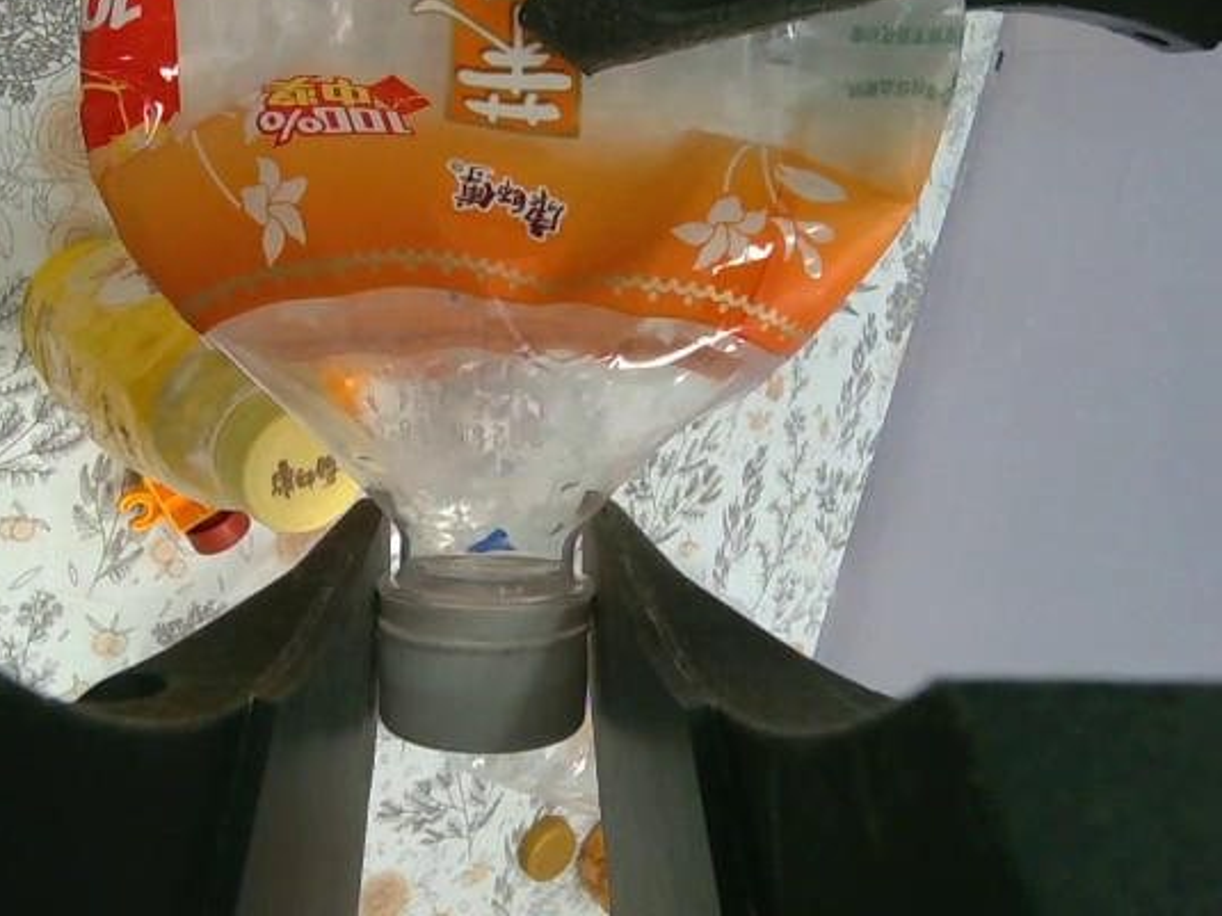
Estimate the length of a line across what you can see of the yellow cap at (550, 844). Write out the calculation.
True size ≈ 4.0 cm
Edge pixels: (524, 872), (569, 826)
Size in pixels = √((569 − 524)² + (872 − 826)²) = 64 px
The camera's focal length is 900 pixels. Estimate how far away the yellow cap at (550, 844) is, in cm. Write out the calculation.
Depth = focal length × true size ÷ size in pixels = 900 × 4.0 ÷ 64 = 56.2 cm
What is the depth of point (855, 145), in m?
0.106
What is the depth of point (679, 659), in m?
0.077
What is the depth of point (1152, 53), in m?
0.606
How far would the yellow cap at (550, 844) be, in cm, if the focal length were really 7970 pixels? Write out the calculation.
Depth = focal length × true size ÷ size in pixels = 7970 × 4.0 ÷ 64 = 498.1 cm
